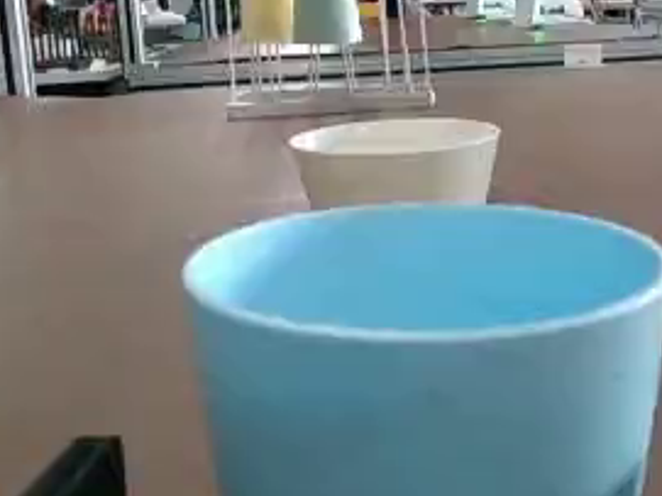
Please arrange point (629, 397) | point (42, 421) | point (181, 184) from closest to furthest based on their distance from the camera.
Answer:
point (629, 397)
point (42, 421)
point (181, 184)

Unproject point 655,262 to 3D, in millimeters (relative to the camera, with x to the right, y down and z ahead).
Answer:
(51, 2, 146)

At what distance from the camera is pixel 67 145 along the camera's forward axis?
0.92 meters

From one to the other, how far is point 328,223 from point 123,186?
538 mm

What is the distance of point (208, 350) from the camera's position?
13.6cm

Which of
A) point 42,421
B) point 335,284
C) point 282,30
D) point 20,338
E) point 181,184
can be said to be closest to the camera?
point 335,284

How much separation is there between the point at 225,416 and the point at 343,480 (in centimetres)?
2.0

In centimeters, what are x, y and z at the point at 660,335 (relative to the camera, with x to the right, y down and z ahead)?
(4.8, 1.3, 13.5)

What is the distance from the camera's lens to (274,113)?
1026mm

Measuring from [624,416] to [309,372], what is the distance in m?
0.04

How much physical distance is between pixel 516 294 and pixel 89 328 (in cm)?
26.1

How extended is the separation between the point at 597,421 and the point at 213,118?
92.4cm

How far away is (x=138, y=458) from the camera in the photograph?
0.945 feet

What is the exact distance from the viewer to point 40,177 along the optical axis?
2.465 ft

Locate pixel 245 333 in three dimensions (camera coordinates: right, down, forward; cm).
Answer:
(-1.1, 1.1, 12.7)

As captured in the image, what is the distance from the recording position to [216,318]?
5.17 inches

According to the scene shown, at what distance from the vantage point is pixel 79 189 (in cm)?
69.6

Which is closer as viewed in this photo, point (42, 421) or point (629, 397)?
point (629, 397)

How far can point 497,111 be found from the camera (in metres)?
0.93

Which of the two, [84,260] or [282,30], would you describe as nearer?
[84,260]

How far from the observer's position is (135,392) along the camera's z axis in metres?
0.34

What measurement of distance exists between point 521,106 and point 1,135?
0.53 meters

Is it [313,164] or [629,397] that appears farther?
[313,164]
